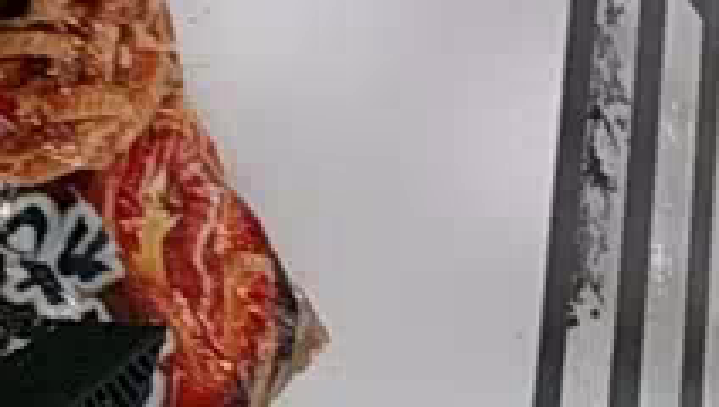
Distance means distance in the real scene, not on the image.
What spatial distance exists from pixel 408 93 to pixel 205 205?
215 millimetres

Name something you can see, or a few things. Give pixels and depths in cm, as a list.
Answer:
- bag (184, 252): 29.1 cm

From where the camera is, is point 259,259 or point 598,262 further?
point 598,262

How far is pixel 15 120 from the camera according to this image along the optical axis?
0.23 metres

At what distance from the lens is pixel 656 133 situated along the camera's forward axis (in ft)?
10.01

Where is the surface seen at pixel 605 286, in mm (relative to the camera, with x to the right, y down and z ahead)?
(892, 300, 2633)

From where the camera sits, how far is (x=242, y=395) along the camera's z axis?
31.9 centimetres

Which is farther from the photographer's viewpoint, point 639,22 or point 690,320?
point 690,320

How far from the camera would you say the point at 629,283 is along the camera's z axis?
2810 millimetres

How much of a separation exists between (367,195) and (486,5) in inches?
7.78

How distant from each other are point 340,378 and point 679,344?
3281mm

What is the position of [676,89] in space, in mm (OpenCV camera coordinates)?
(1459, -519, 3236)

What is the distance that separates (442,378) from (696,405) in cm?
352.1

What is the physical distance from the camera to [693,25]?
3450 millimetres

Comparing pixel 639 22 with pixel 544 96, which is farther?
pixel 639 22

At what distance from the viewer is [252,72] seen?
1.249ft

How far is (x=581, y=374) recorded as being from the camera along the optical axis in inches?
97.93

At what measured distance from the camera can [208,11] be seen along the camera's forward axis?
359 millimetres
